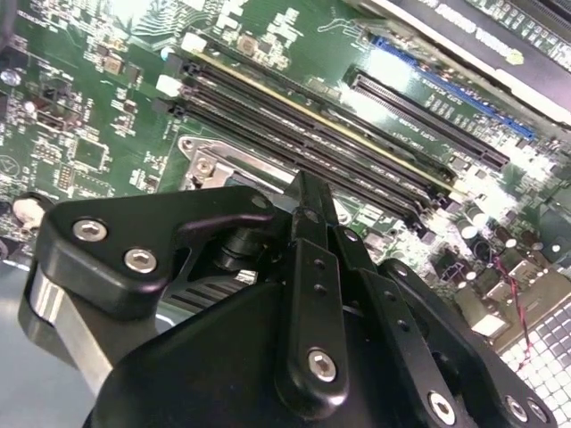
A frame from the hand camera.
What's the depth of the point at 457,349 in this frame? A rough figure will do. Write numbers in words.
Nine centimetres.
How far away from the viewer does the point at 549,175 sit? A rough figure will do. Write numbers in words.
Nineteen centimetres.
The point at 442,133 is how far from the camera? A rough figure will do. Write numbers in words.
Seventeen centimetres.
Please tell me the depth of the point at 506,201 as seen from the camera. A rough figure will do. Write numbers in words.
Twenty centimetres.
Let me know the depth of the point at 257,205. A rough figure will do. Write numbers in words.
Eleven centimetres.
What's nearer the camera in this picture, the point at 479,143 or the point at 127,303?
The point at 127,303.
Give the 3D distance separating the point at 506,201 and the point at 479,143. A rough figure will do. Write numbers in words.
Five centimetres.
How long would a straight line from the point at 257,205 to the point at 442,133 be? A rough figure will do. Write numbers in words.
Eleven centimetres.
